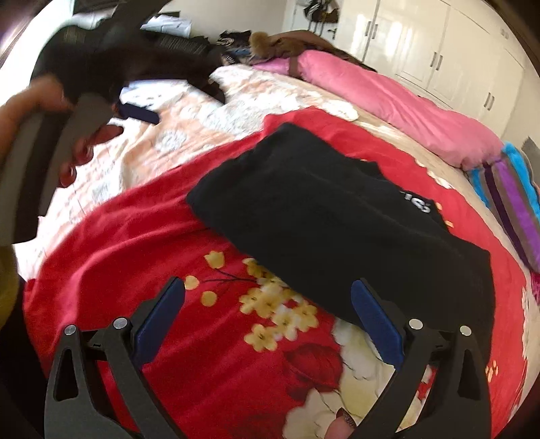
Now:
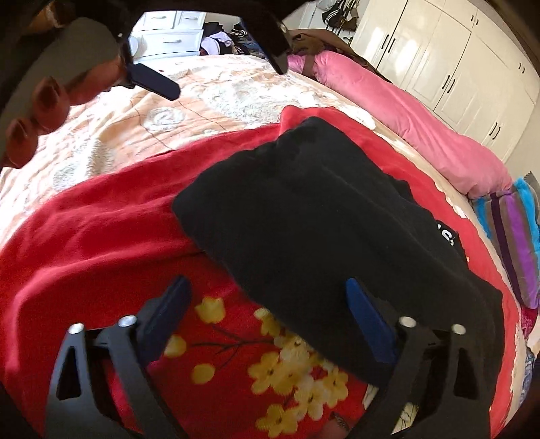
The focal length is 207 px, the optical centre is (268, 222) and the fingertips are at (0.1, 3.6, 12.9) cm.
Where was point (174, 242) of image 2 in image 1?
[189, 223]
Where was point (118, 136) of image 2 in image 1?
[136, 159]
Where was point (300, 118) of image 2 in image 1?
[277, 124]
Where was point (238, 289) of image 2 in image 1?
[233, 246]
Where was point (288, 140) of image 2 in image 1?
[266, 146]
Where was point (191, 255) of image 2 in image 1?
[201, 229]
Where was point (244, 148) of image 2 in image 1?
[232, 157]
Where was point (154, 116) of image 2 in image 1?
[162, 139]
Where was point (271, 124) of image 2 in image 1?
[254, 133]
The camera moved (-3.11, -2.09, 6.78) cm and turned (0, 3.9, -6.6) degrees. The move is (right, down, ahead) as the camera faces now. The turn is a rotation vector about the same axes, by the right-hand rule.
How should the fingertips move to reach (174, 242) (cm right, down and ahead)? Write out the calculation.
Match in image 1: (189, 223)
Lens distortion: too large to triangulate
Depth by eye ~ 11.2 cm
Right of the camera ~ -5.5 cm
Down from the camera ~ 1.2 cm
Offset = (right, down, depth) - fingertips = (-5.5, 1.2, 11.2) - (0.1, 3.6, 12.9) = (-5.6, -2.4, -1.7) cm
Between the fingers? no
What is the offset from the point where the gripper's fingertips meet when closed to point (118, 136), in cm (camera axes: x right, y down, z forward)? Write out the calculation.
Match in image 1: (136, 159)
Lens distortion: too large to triangulate
Depth by eye ~ 18.1 cm
Right of the camera ~ -17.6 cm
Down from the camera ~ -10.0 cm
Offset = (right, down, depth) - fingertips = (-17.6, -10.0, 18.1) - (0.1, 3.6, 12.9) = (-17.7, -13.6, 5.2) cm
Between the fingers? no
